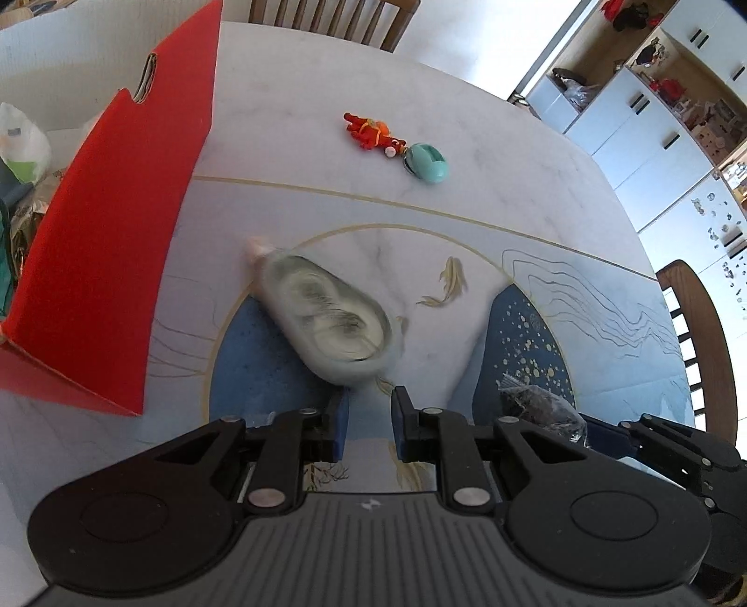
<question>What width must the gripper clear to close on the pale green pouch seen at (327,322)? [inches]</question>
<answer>It's about 1.6 in across.</answer>
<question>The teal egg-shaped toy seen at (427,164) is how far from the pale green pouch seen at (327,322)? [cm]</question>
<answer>Approximately 16.4 cm.</answer>
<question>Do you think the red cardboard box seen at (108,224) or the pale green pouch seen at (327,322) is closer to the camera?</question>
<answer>The red cardboard box is nearer.</answer>
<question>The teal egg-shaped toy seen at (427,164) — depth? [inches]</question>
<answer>9.9 in or so.</answer>
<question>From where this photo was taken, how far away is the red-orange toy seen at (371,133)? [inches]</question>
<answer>It's roughly 10.1 in from the lens.</answer>
